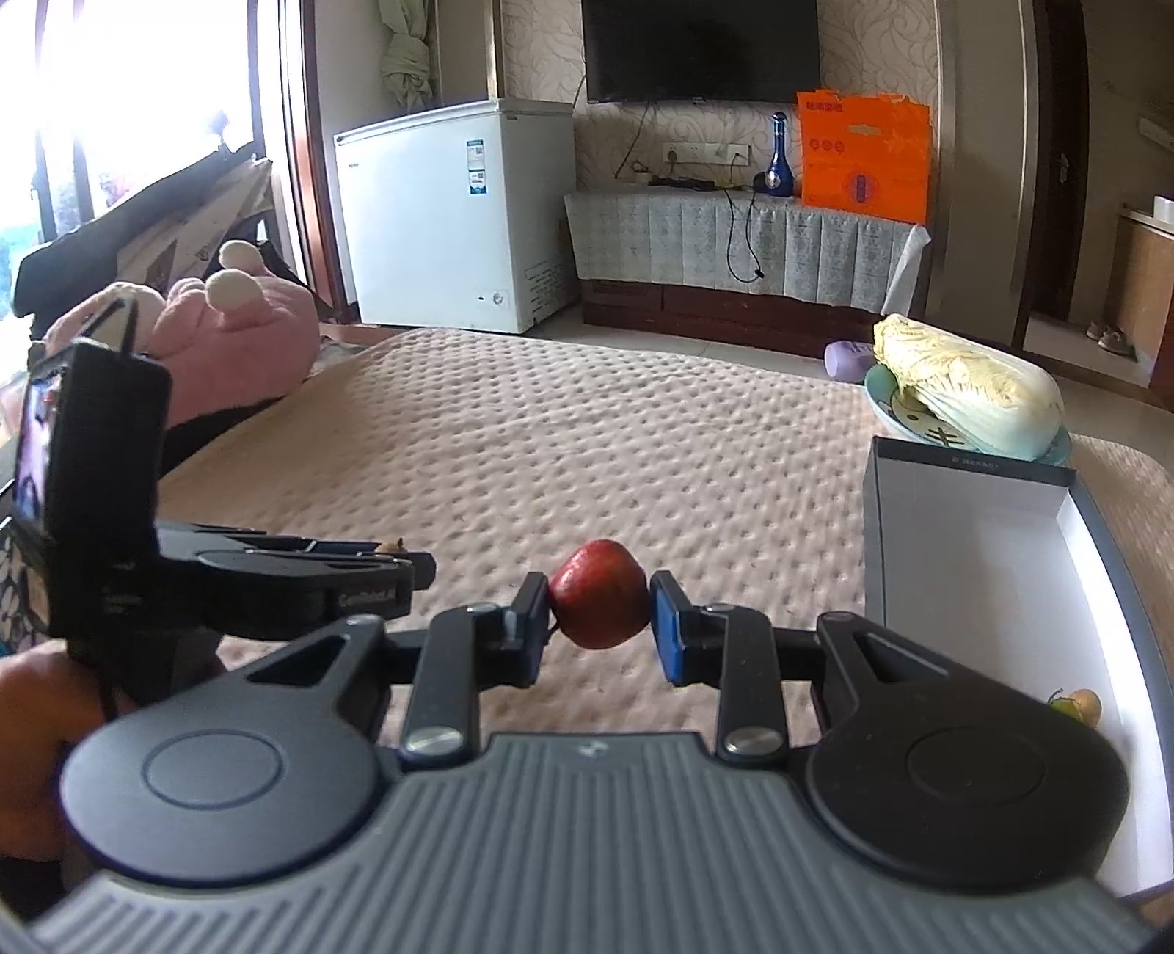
**If the pink plush toy should be pushed away from the red fruit @ (596, 591), do the fingers go on its right or left side in the camera image?
1: left
2: right**
2

**In a left-right mirrored copy of the photo, which side of the red fruit @ (596, 591) is the pink plush toy on, left or right?
1: right
2: left**
1

**If this scene were split into depth-ordered layers for compositing, would the layer for the pink plush toy sit above the layer for the red fruit @ (596, 591)?
1: no
2: yes**
1

**If someone said the pink plush toy is farther from the camera than the red fruit @ (596, 591), would they be right or wrong?
1: right
2: wrong**
1

